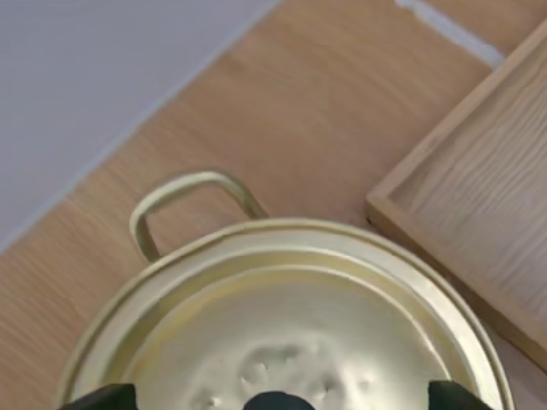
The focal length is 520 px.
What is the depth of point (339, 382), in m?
0.193
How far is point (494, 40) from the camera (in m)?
0.317
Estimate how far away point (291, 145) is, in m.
0.309
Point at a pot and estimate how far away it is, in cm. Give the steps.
Pixel: (315, 310)
Edge pixels: (63, 382), (506, 382)
Size in pixels = 506 - 63 = 443 px
True size ≈ 16.9 cm
Distance = focal length * true size / size in pixels = 520 * 16.9 / 443 = 19.8 cm
